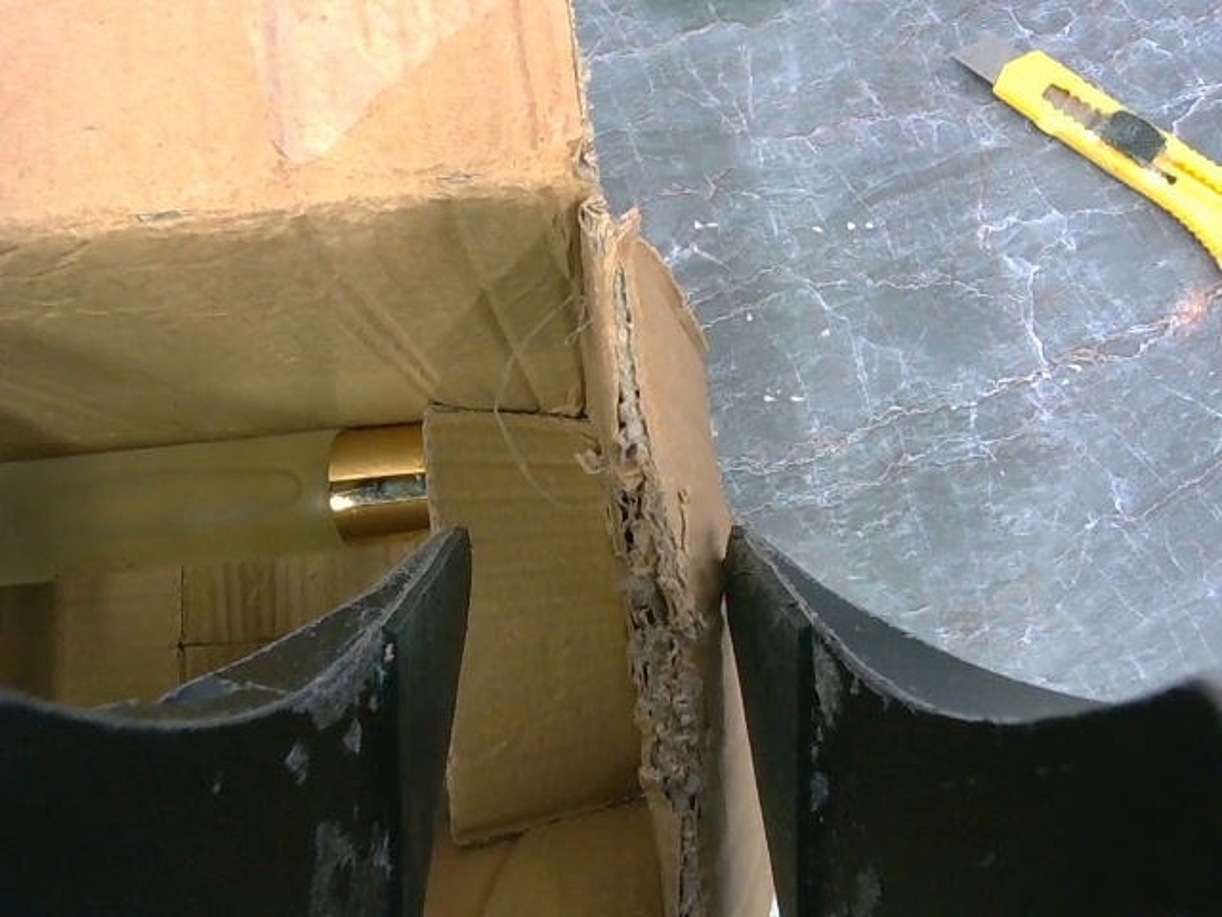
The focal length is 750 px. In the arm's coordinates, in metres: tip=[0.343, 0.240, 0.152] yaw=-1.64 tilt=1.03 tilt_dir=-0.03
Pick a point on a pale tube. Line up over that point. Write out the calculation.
Pale tube: pixel (333, 488)
Where the gripper would land: (619, 561)
Offset right in the image ≈ -0.096 m
Offset up in the image ≈ 0.025 m
Image right, in the arm's axes = (cos(yaw), sin(yaw)) = (cos(-1.64), sin(-1.64)) = (-0.069, -0.998)
Image up, in the arm's axes = (-sin(yaw), cos(yaw)) = (0.998, -0.069)
Move = offset right × image right + offset up × image up = -0.096 × (-0.069, -0.998) + 0.025 × (0.998, -0.069) = (0.032, 0.094) m
New position = tip + move = (0.343, 0.240) + (0.032, 0.094) = (0.375, 0.334) m
Length of the move = √(0.032² + 0.094²) = 0.099 m
Lined up before the move (within 0.02 m)? 0.099 ≥ 0.02, so no
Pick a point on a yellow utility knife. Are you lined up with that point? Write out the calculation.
Yellow utility knife: pixel (1051, 94)
Where the gripper would land: (619, 561)
Offset right in the image ≈ 0.173 m
Offset up in the image ≈ 0.181 m
Image right, in the arm's axes = (cos(yaw), sin(yaw)) = (cos(-1.64), sin(-1.64)) = (-0.069, -0.998)
Image up, in the arm's axes = (-sin(yaw), cos(yaw)) = (0.998, -0.069)
Move = offset right × image right + offset up × image up = 0.173 × (-0.069, -0.998) + 0.181 × (0.998, -0.069) = (0.169, -0.185) m
New position = tip + move = (0.343, 0.240) + (0.169, -0.185) = (0.512, 0.055) m
Length of the move = √(0.169² + (-0.185)²) = 0.251 m
Lined up (within 0.02 m)? 0.251 ≥ 0.02, so no
